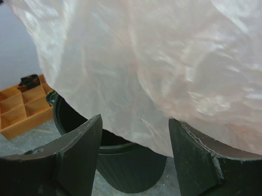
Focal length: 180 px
The approach-axis offset between the TCP and the bag at column 178, row 61 is 2.2 cm.
The fingertips would draw even with the bin at column 128, row 163 after a forward move of 2.2 cm.
Measured left/right from the fingertips, the bin at column 128, row 163 sits 1.3 cm to the left.
The TCP must translate sideways to align with the bag at column 178, row 61, by 3.1 cm to the right.
